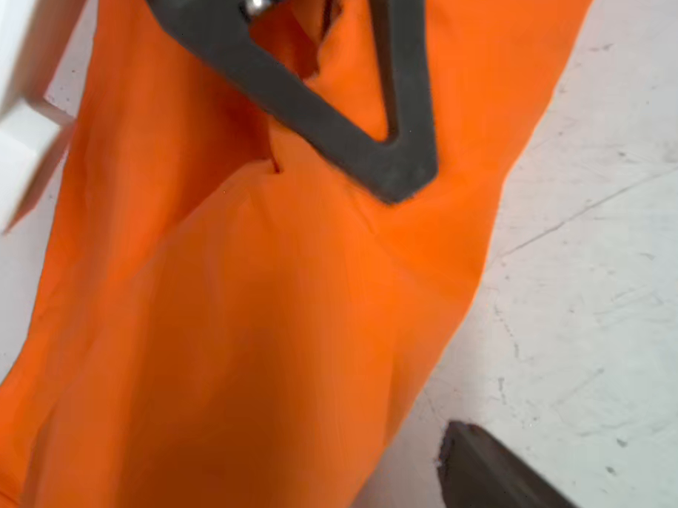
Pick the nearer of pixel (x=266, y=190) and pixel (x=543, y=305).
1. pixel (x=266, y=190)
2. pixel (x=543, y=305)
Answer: 1
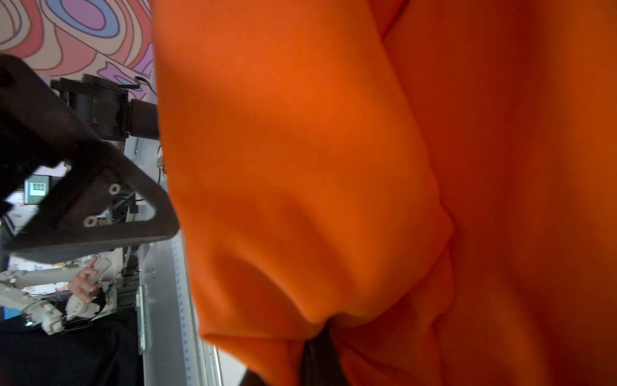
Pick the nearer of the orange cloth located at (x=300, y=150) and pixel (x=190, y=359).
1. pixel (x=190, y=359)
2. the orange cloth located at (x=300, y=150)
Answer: 2
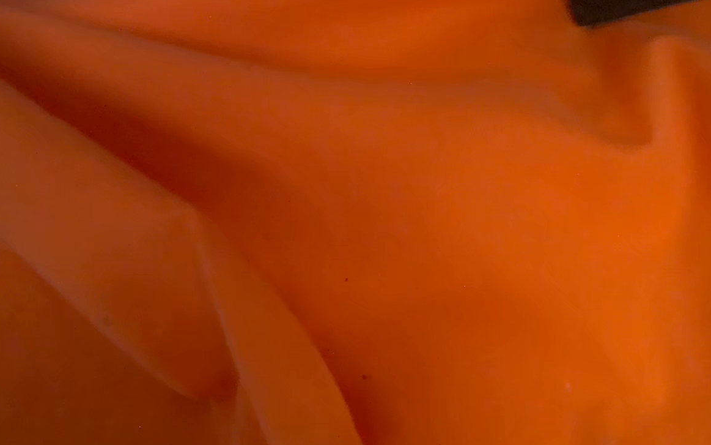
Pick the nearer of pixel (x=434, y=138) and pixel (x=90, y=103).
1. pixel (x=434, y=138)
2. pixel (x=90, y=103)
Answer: 1
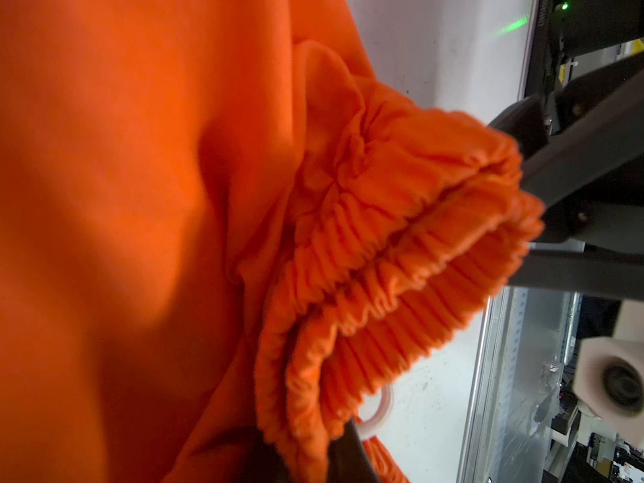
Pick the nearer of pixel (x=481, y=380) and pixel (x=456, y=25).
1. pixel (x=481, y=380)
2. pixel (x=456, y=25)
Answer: 2
